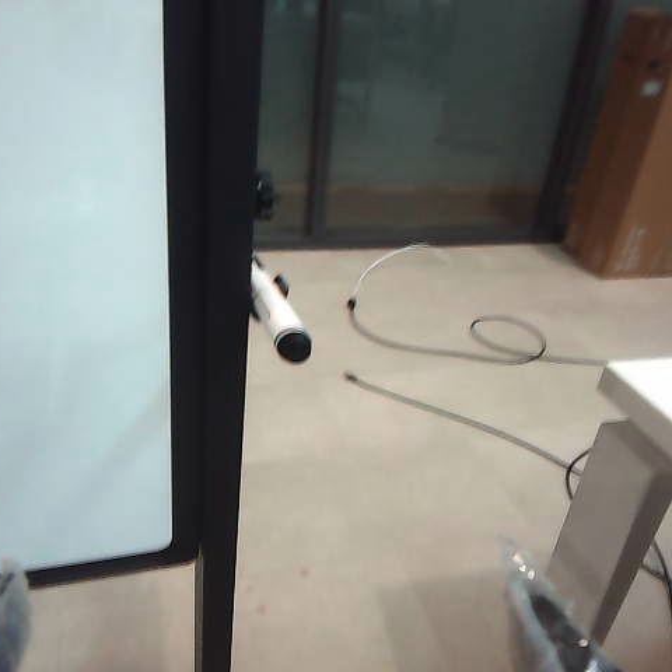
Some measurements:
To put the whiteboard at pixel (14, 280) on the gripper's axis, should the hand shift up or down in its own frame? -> Down.
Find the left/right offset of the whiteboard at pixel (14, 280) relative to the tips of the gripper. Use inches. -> 5.0 in left.
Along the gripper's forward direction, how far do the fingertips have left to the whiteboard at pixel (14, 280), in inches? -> 7.1 in.
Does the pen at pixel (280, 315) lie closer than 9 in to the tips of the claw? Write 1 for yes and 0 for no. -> 1
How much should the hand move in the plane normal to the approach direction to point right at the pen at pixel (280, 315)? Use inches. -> 0.5 in left; 2.2 in down.
